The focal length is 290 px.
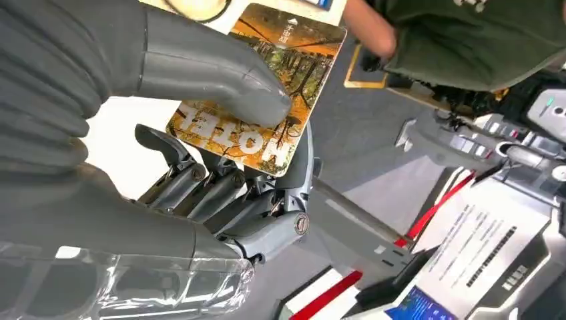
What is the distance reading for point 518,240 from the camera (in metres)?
6.031

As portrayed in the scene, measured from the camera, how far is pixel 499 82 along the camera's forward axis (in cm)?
68.4

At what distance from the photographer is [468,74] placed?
0.691 metres

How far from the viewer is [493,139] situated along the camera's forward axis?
5.698 ft

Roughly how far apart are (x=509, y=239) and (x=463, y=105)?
6.040m

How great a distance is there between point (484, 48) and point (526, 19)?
8.3 centimetres

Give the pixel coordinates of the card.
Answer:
(310, 65)

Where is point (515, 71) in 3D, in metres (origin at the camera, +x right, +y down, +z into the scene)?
(0.534, -0.209, 0.656)

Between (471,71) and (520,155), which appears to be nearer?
(471,71)

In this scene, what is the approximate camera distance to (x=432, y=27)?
2.284 feet

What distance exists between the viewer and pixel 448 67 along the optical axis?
27.57 inches

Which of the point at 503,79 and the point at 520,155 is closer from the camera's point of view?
the point at 503,79

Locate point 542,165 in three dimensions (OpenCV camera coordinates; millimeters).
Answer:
(1379, 14, 1518)

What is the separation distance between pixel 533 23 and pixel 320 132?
163.3 cm

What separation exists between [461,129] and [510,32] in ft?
4.582

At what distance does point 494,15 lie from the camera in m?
0.618

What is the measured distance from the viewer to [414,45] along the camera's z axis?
2.340 feet
